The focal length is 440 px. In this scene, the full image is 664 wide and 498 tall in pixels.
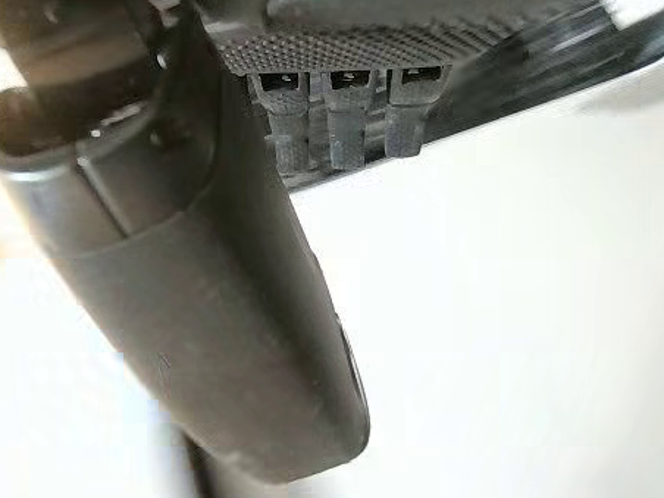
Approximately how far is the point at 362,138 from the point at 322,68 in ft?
0.205

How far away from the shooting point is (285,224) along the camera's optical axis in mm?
68

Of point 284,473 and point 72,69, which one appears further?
point 284,473

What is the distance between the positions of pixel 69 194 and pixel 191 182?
1.3cm

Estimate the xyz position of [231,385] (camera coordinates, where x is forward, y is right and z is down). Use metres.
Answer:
(0.070, -0.016, 0.022)

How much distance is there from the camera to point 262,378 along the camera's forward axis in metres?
0.071

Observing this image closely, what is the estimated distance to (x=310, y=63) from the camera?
8.2 cm

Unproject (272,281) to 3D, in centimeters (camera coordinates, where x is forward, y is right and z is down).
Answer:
(6.5, -0.9, 0.5)

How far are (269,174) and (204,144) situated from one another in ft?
0.046

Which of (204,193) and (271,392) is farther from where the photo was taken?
(271,392)

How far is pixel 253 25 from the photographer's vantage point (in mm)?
63

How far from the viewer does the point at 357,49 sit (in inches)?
2.99

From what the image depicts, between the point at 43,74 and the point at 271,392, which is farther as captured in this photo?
the point at 271,392

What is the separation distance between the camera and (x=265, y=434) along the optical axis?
79mm

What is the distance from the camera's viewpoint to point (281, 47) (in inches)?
2.88

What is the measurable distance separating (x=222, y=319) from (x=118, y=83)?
3.3 cm

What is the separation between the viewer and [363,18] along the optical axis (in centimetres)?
6.3

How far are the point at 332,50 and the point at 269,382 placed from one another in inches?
2.21

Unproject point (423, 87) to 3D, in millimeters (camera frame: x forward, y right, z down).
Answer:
(121, 25, -44)

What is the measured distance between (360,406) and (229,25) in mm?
76

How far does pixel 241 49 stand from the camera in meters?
0.074
